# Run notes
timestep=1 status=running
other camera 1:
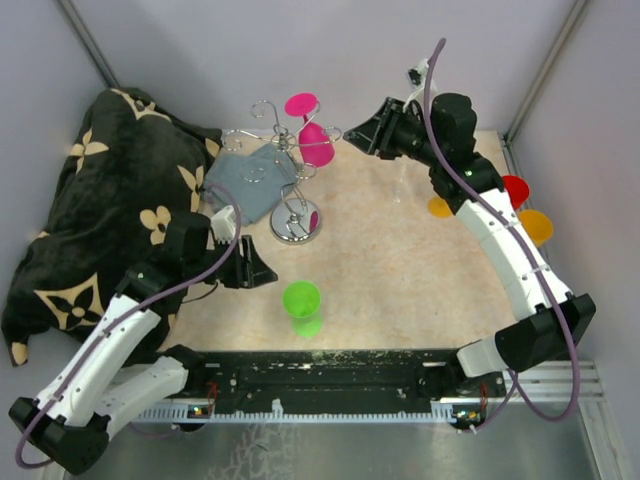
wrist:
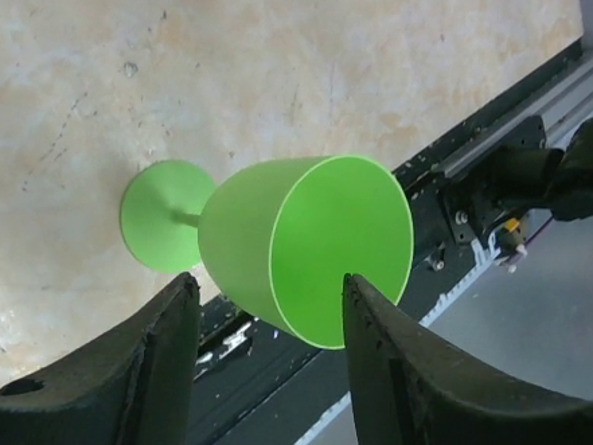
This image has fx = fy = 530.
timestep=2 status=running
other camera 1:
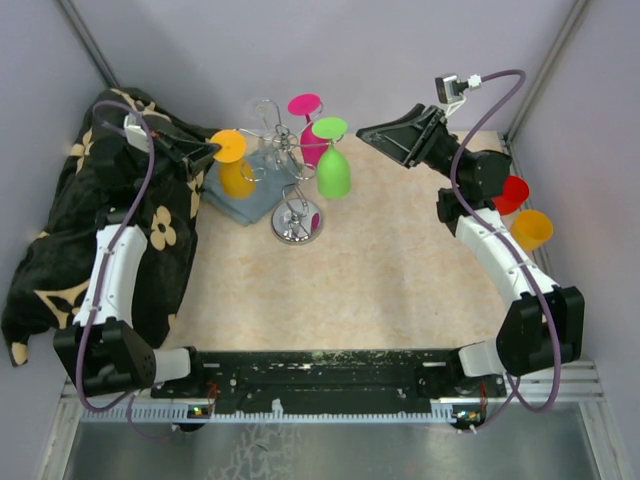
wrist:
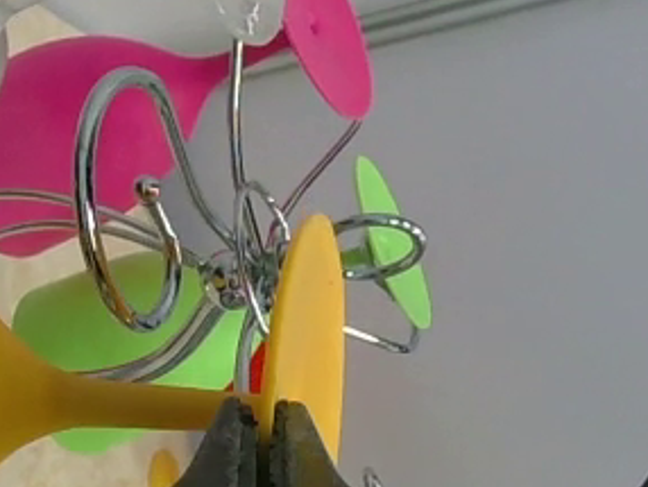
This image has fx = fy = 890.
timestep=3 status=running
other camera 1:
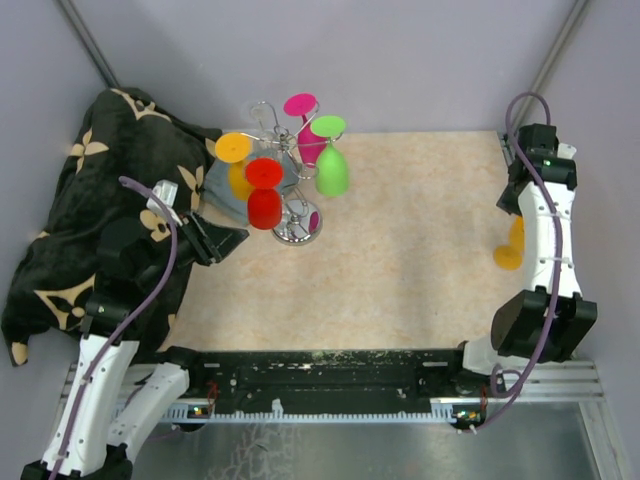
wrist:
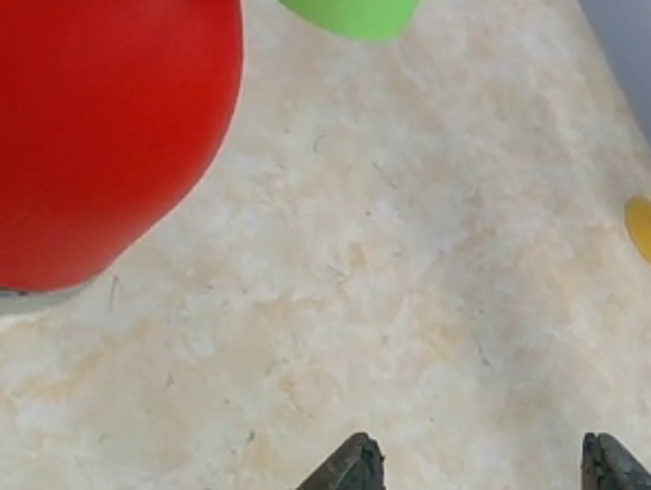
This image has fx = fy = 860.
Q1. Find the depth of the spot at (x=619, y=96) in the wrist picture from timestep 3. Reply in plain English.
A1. I'd estimate 34.3 inches.

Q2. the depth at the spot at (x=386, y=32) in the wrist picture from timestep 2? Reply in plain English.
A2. Close to 39.2 inches.

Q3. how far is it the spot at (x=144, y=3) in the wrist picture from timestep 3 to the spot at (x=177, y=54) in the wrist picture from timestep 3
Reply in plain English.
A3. The distance is about 0.5 inches.

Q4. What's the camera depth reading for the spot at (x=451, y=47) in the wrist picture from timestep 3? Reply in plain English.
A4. That's 29.3 inches.

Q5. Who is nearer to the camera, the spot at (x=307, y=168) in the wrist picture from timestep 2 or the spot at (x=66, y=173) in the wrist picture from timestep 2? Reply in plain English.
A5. The spot at (x=66, y=173) in the wrist picture from timestep 2 is closest.

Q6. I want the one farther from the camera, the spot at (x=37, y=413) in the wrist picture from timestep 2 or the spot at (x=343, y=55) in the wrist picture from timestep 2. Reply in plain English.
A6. That's the spot at (x=343, y=55) in the wrist picture from timestep 2.

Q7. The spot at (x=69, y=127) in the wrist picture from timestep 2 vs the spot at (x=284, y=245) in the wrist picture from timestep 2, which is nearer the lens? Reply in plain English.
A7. It looks like the spot at (x=284, y=245) in the wrist picture from timestep 2 is nearer.

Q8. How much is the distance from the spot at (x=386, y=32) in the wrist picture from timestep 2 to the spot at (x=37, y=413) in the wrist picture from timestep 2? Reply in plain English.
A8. The distance is about 35.1 inches.

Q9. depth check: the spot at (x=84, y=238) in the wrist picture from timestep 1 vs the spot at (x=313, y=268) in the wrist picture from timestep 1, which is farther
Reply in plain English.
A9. The spot at (x=84, y=238) in the wrist picture from timestep 1, I'd say.

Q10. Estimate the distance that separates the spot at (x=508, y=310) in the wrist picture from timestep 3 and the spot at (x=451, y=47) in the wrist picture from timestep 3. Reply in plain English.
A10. Close to 9.5 inches.

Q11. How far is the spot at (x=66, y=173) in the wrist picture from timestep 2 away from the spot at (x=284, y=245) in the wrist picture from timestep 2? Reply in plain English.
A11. My estimate is 4.4 inches.

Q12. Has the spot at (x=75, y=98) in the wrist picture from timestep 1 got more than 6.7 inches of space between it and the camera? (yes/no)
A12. Yes.

